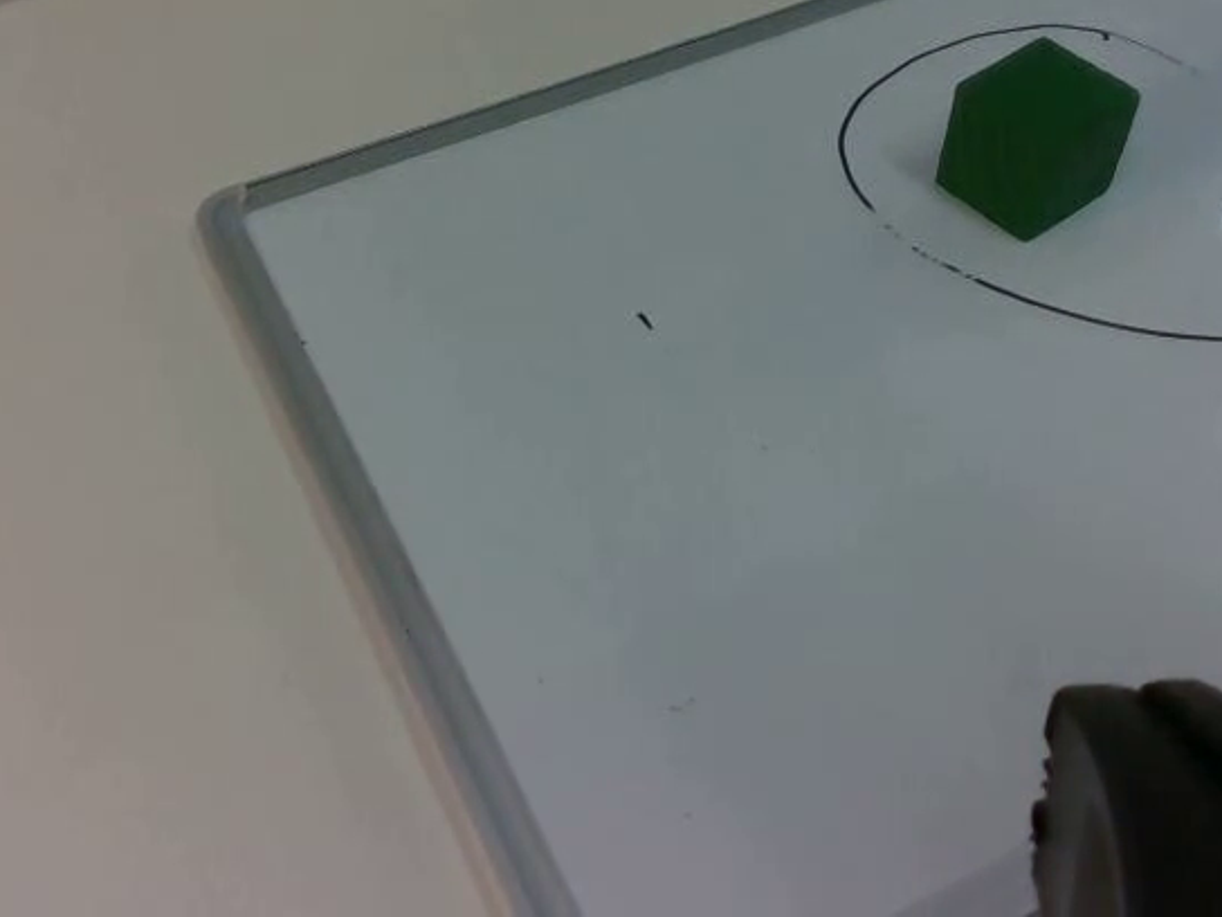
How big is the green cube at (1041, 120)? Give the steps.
True size ~ 6.8 cm
Opposite edges: (988, 216), (1077, 57)
Size in pixels = sqrt((1077 - 988)**2 + (216 - 57)**2) = 182 px
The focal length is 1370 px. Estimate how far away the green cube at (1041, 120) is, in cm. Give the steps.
Depth = focal length * true size / size in pixels = 1370 * 6.8 / 182 = 51.2 cm
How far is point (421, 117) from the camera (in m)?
0.61
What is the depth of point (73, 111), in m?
0.62
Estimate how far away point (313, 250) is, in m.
0.56
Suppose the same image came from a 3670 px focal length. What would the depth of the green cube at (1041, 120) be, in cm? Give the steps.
Depth = focal length * true size / size in pixels = 3670 * 6.8 / 182 = 137.1 cm
